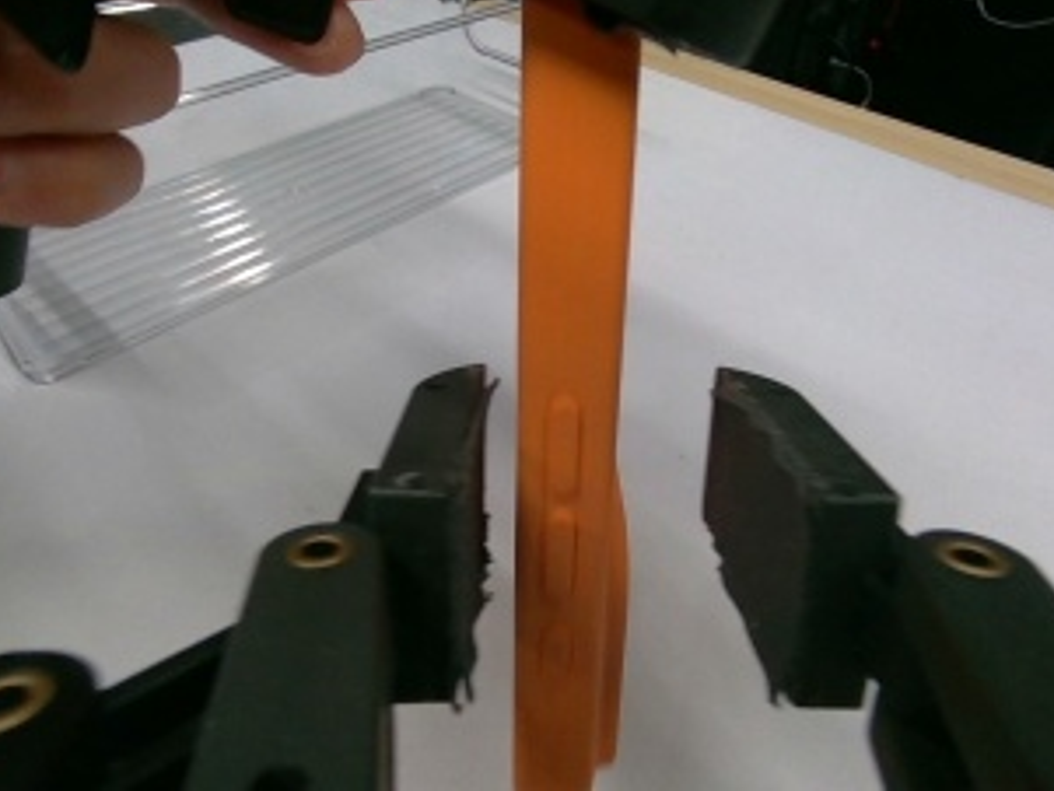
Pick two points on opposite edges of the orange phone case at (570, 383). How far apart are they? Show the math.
Actual size ≈ 1.0 cm
Edges: (521, 383), (619, 384)
Size in the image = √((619 - 521)² + (384 - 383)²) = 98 px
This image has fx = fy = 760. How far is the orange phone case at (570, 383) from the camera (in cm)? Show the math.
Distance = focal length × actual size / size in the image = 760 × 1.0 / 98 = 7.8 cm
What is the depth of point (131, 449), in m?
0.219
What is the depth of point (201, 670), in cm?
6.4
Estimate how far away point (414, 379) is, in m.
0.243
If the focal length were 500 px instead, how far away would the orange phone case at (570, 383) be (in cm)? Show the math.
Distance = focal length × actual size / size in the image = 500 × 1.0 / 98 = 5.1 cm
